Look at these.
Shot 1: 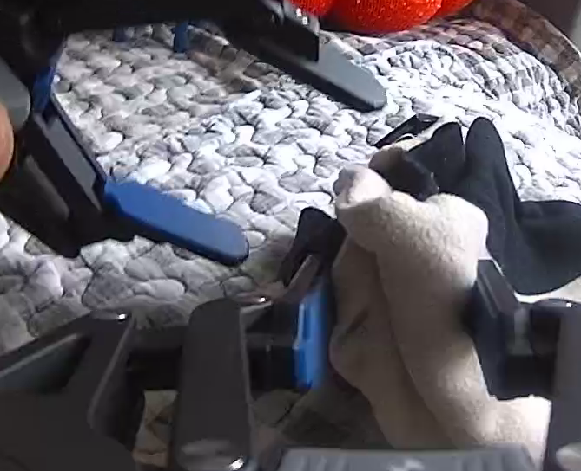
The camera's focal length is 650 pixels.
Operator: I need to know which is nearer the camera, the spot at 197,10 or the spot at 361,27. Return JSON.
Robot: {"estimate": "spot at 197,10"}
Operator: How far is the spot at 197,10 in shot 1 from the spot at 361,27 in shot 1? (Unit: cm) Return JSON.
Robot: {"estimate_cm": 40.5}
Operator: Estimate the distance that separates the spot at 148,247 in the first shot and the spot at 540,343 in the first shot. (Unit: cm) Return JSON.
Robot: {"estimate_cm": 21.5}
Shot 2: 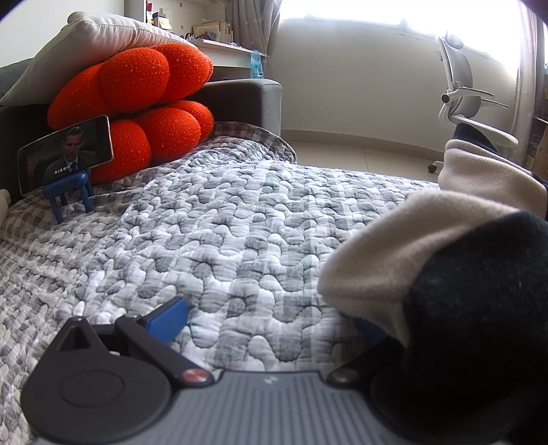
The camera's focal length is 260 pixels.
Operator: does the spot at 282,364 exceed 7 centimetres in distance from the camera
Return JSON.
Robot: {"estimate": true}
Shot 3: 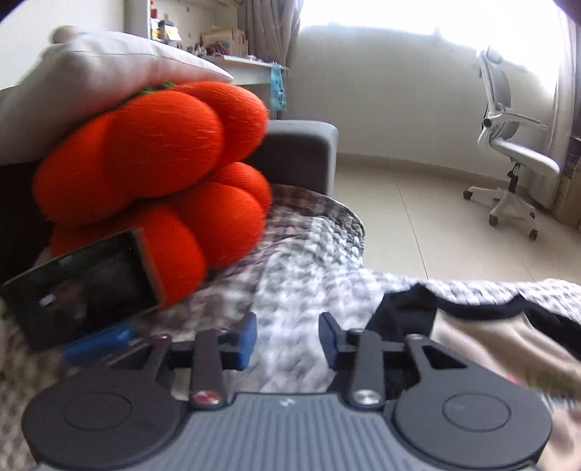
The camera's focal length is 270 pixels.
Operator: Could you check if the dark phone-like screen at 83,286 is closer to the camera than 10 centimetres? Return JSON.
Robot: {"estimate": false}
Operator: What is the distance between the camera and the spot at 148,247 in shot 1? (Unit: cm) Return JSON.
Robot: {"estimate_cm": 28.3}
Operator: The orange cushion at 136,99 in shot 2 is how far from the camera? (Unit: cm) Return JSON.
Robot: {"estimate_cm": 33.7}
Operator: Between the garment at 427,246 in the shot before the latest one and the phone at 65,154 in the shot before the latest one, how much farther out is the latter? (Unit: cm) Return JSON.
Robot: {"estimate_cm": 19.9}
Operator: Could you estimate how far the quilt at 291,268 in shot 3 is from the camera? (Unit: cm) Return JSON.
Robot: {"estimate_cm": 34.6}
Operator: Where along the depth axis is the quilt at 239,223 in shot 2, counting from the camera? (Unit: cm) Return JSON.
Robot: {"estimate_cm": 22.2}
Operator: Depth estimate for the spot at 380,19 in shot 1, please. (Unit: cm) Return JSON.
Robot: {"estimate_cm": 53.6}
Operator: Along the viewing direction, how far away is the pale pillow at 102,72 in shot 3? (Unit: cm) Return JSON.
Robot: {"estimate_cm": 17.0}
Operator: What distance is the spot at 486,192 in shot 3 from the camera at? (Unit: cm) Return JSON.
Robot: {"estimate_cm": 139.2}
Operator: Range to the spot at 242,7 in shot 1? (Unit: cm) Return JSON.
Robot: {"estimate_cm": 16.4}
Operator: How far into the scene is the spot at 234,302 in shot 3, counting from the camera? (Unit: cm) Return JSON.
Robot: {"estimate_cm": 29.4}
